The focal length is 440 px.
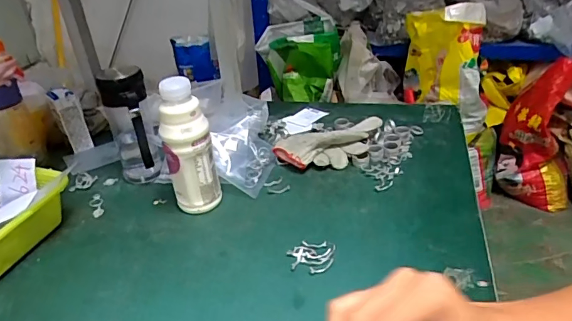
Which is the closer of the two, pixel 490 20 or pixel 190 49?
pixel 490 20

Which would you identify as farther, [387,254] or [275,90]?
[275,90]

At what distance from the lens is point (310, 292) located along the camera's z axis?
1.621 ft

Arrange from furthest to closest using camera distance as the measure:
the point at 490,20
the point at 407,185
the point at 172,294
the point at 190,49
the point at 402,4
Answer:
the point at 190,49 > the point at 402,4 > the point at 490,20 > the point at 407,185 > the point at 172,294

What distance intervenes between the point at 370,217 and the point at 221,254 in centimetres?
20.5

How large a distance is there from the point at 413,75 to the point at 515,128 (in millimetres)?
438

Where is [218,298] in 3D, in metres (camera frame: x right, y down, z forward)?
(-0.078, 0.160, 0.507)

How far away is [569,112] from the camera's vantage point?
1.65 m

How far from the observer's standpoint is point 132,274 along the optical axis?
1.792 feet

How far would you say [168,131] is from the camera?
1.856 ft

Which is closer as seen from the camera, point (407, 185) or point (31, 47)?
point (407, 185)

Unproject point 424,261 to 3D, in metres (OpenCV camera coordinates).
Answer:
(0.166, 0.121, 0.520)

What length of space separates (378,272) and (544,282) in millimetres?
1129

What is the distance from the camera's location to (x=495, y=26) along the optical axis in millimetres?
1646

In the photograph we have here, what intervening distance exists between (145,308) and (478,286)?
1.241ft

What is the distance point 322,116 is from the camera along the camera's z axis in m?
0.89

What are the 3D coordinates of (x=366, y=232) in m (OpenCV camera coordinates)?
(0.106, 0.095, 0.572)

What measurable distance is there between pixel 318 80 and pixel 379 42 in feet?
1.09

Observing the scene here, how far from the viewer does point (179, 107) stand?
56.2 cm

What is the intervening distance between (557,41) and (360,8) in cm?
76.7

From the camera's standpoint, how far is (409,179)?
0.67 m

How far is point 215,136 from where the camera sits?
0.73 metres

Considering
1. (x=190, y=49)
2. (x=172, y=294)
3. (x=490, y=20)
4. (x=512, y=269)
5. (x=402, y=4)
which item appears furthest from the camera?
(x=190, y=49)
